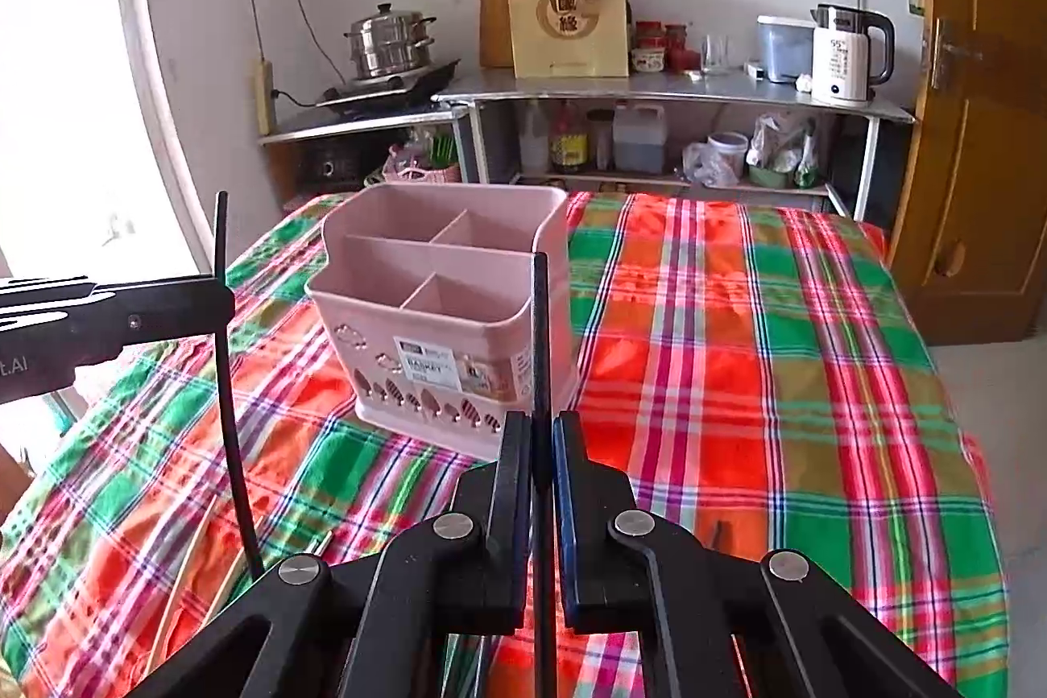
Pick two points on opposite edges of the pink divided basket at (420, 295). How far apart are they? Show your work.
Actual size ≈ 17.0 cm
Edge pixels: (440, 186), (440, 445)
Apparent size = 445 - 186 = 259 px
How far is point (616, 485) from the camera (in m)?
0.093
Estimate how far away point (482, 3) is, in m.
1.370
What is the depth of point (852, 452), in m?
0.259
